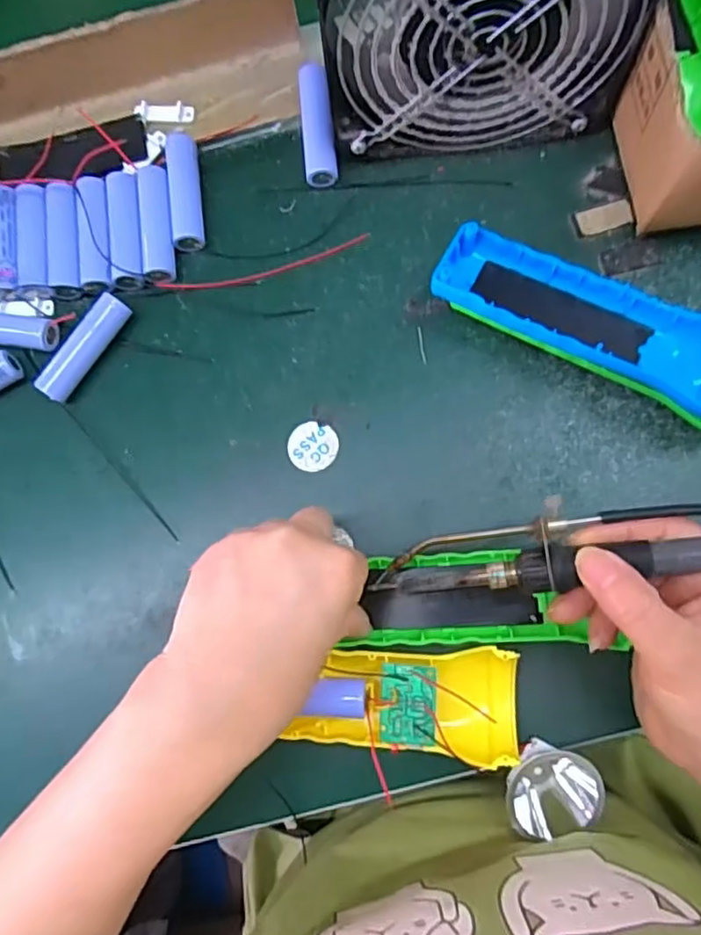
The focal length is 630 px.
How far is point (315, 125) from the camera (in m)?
0.35
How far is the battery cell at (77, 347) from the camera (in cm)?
34.9
